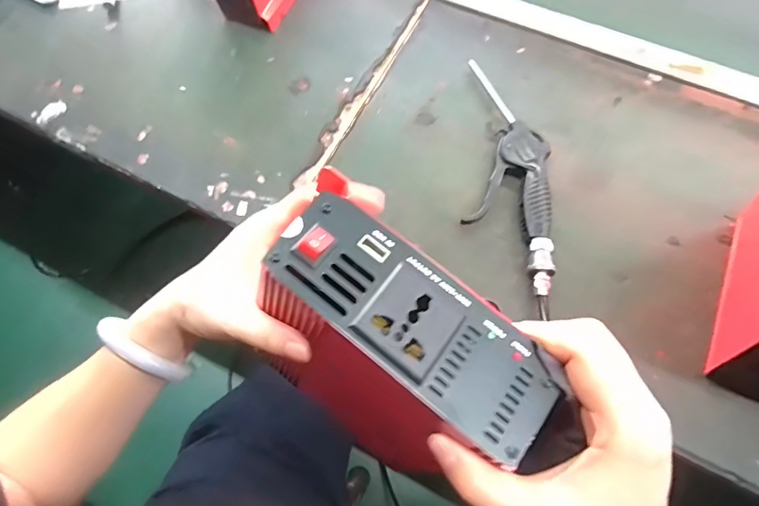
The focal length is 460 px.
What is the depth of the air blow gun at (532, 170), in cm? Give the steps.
Edges: (471, 59), (547, 320)
Real size ≈ 27.6 cm
Size in the image = √((547 - 471)² + (320 - 59)²) = 272 px
Depth = focal length × real size / size in the image = 460 × 27.6 / 272 = 46.7 cm
